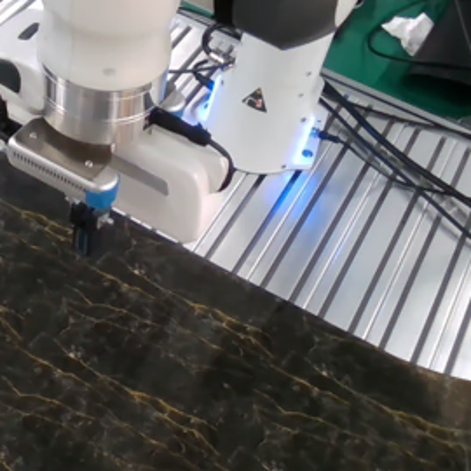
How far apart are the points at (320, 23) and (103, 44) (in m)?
0.134
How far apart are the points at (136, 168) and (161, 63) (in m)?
0.080
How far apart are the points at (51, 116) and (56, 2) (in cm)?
8.9
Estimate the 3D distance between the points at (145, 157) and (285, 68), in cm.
52.5
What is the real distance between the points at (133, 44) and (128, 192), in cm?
13.2
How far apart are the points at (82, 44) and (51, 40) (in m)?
0.027
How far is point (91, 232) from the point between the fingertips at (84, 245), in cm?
3.5
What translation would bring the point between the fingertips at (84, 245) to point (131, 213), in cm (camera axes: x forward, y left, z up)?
-9.9, -4.1, 2.0
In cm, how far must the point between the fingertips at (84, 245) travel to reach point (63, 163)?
11.2
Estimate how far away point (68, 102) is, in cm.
50.0
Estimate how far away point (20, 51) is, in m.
0.520
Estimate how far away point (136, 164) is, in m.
0.545
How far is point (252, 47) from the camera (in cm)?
100.3
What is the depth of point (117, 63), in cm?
47.4
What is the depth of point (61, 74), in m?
0.486
